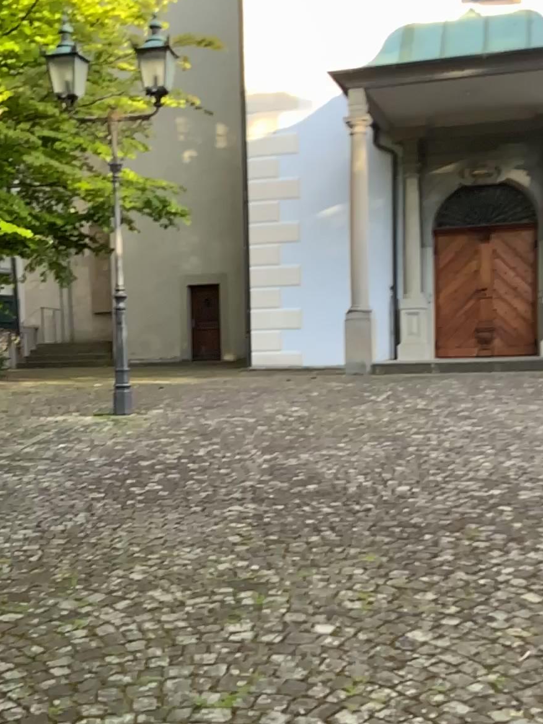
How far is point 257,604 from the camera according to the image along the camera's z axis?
150 inches

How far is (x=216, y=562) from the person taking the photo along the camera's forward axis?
4439 millimetres

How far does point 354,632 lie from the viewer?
3.44 metres

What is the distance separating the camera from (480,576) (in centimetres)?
400

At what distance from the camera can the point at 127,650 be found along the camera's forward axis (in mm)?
3361

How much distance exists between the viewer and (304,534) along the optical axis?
4.90 metres

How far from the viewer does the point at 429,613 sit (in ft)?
11.8

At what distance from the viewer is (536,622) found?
3.41 metres
